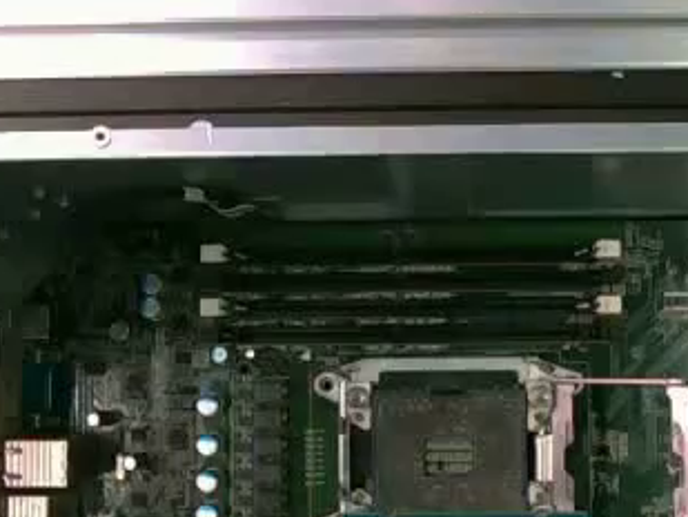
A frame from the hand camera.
Compute the depth of the cpu cover at (x=637, y=475) in camera coordinates.
(a) 18 centimetres
(b) 33 centimetres
(c) 6 centimetres
(d) 10 centimetres
-> b
How far would I have to move to get from the cpu cover at (x=637, y=475) to the surface at (x=662, y=426) in a straight line?
(a) 4 centimetres
(b) 2 centimetres
(c) 9 centimetres
-> b
Q: distance between the surface at (x=408, y=364) and the surface at (x=243, y=197)?
(a) 6 centimetres
(b) 9 centimetres
(c) 3 centimetres
(d) 4 centimetres
-> b
Please tell me the depth of the surface at (x=288, y=279) as seen from the camera.
(a) 23 centimetres
(b) 35 centimetres
-> b
Any idea how far the surface at (x=288, y=279) is from the surface at (x=646, y=379)?
(a) 8 centimetres
(b) 5 centimetres
(c) 14 centimetres
(d) 3 centimetres
-> c
Is the surface at (x=408, y=364) out past 20 centimetres from the camera?
(a) Yes
(b) No
-> a
depth from camera for the surface at (x=646, y=379)
(a) 18 centimetres
(b) 33 centimetres
(c) 61 centimetres
-> b
Report the depth value at the surface at (x=424, y=469).
(a) 33 centimetres
(b) 54 centimetres
(c) 20 centimetres
(d) 87 centimetres
-> a
